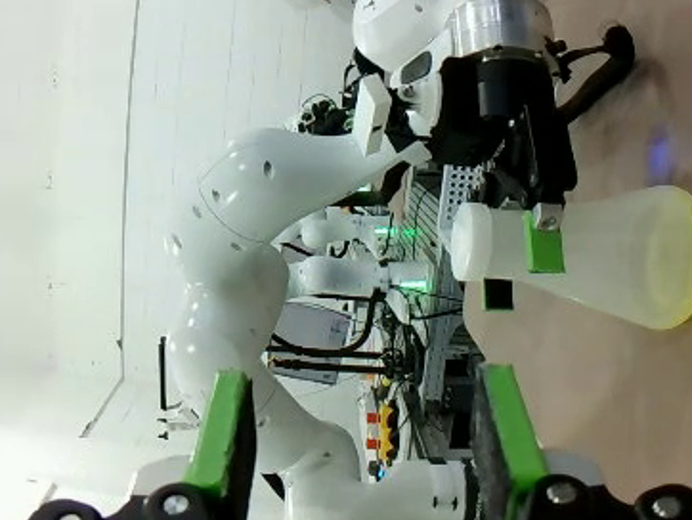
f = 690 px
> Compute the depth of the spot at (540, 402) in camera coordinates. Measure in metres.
Looks like 0.72 meters.
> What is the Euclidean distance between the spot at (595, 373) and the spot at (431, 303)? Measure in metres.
Estimated: 1.43 meters.
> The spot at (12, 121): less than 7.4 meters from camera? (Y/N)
Y.
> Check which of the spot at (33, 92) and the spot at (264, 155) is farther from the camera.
The spot at (33, 92) is the farther one.
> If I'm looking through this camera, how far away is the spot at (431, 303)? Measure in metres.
Roughly 2.02 meters from the viewpoint.
